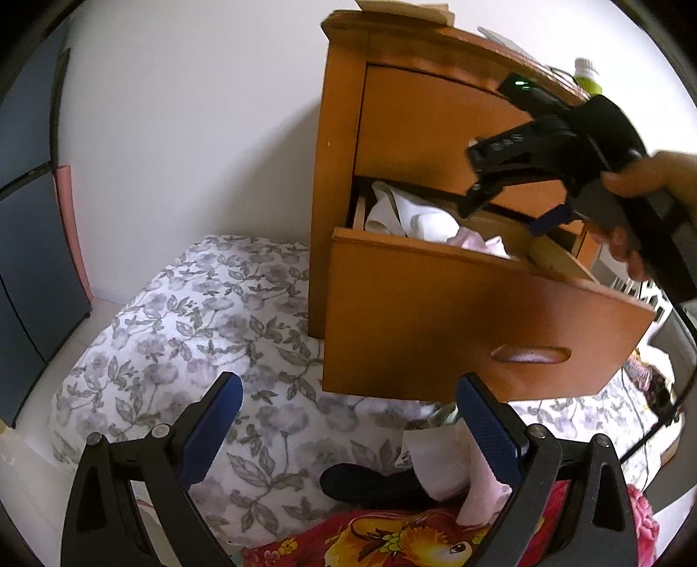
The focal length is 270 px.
Operator: distance camera the spot at pixel (423, 242)
A. 331 millimetres
B. 155 millimetres
Robot: B. 155 millimetres
Operator: Could you check which is nearer to the camera, the spot at pixel (429, 348) or the spot at pixel (233, 480)?
A. the spot at pixel (429, 348)
B. the spot at pixel (233, 480)
Robot: A. the spot at pixel (429, 348)
Operator: What distance separates the spot at pixel (139, 154) from the camera?
A. 626 millimetres
B. 326 millimetres
C. 170 millimetres
Robot: A. 626 millimetres
Operator: From where this photo was taken, how far away is the spot at pixel (289, 162)?
A. 1078 millimetres
B. 2991 millimetres
C. 1796 millimetres
D. 647 millimetres
Robot: D. 647 millimetres
Operator: Work out how much farther the spot at pixel (316, 411) lies from the camera than the spot at pixel (455, 478) does.
A. 159 millimetres
B. 307 millimetres
Robot: A. 159 millimetres
Operator: Not the pixel distance, the real one: how far is the spot at pixel (423, 242) from the spot at pixel (289, 162)?
A. 632 millimetres
B. 1328 millimetres
Robot: A. 632 millimetres
